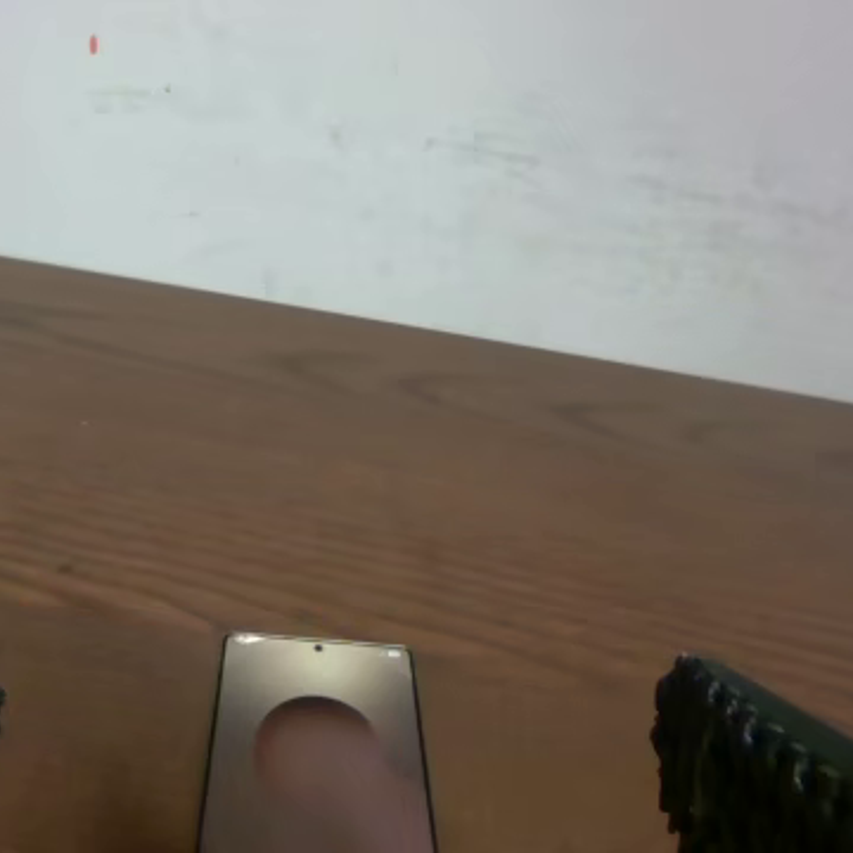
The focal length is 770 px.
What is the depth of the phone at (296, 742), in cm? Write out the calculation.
Physical size ≈ 7.7 cm
Endpoints: (212, 742), (422, 742)
Size in pixels = 422 - 212 = 210 px
Distance from the camera = focal length * physical size / size in pixels = 770 * 7.7 / 210 = 28.2 cm
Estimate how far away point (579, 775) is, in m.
0.29
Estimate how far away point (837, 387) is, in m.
0.63
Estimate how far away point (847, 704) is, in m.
0.34
